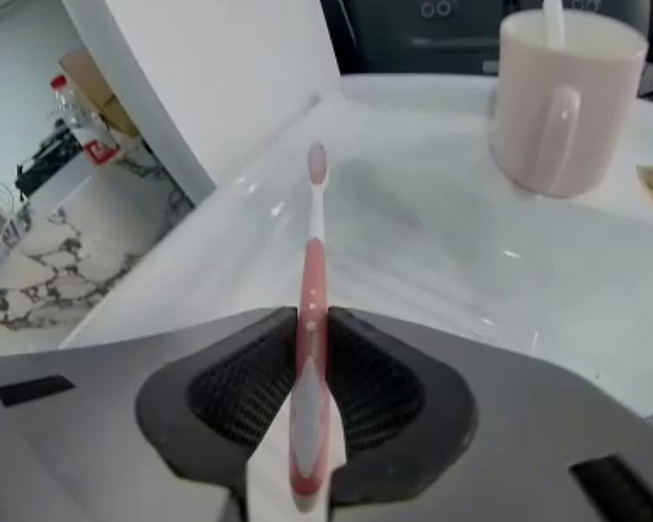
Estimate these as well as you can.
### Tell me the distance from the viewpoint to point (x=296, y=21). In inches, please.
8.0 in

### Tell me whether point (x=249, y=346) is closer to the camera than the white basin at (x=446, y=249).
yes

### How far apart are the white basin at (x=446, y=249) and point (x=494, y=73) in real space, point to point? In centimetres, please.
34.2 cm

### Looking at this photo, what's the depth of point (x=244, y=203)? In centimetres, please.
20.8 cm

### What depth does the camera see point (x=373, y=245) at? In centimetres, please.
21.3 cm

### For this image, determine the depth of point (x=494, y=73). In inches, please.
11.7 in

